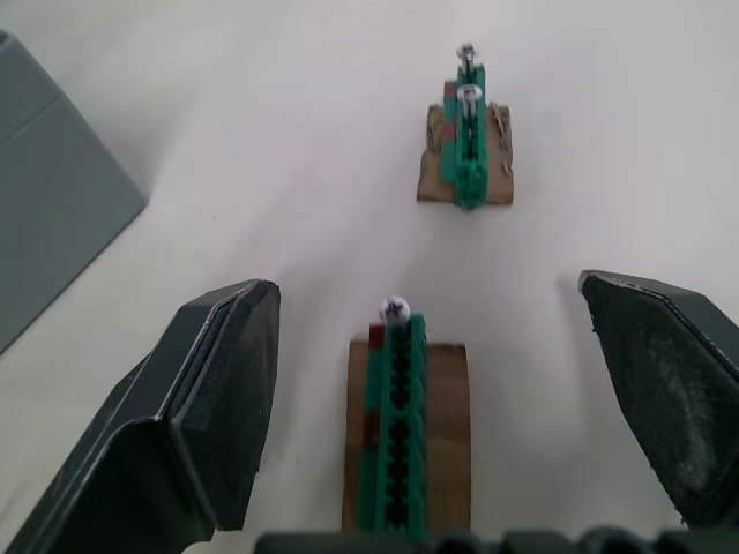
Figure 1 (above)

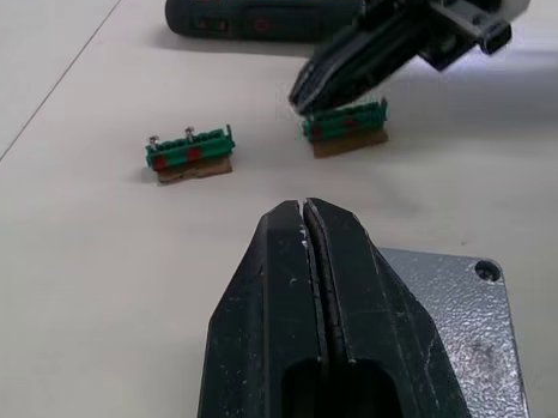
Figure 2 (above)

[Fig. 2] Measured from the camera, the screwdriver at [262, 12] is 312 mm away.
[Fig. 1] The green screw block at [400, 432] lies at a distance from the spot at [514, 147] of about 94 mm.
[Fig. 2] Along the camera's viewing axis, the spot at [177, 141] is 246 mm out.
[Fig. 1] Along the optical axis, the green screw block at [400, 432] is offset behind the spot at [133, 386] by 26 mm.
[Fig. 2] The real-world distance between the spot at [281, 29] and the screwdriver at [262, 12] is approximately 17 mm.
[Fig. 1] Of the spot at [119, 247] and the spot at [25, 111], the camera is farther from the spot at [119, 247].
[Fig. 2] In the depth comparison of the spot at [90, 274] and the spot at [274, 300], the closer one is the spot at [274, 300].
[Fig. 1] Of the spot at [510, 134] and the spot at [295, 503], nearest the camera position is the spot at [295, 503].
